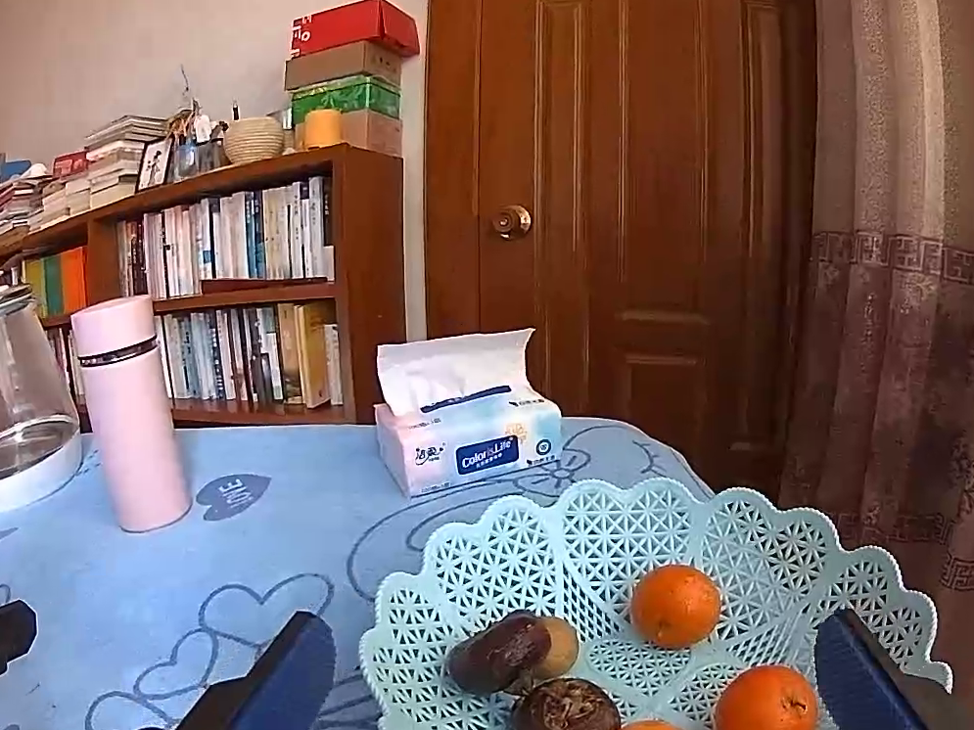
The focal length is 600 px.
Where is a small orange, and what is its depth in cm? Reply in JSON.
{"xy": [675, 605], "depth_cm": 25.3}
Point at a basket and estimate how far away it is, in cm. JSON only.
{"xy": [573, 557], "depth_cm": 30.0}
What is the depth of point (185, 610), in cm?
27.7
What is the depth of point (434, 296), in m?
1.253
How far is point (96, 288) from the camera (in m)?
1.167
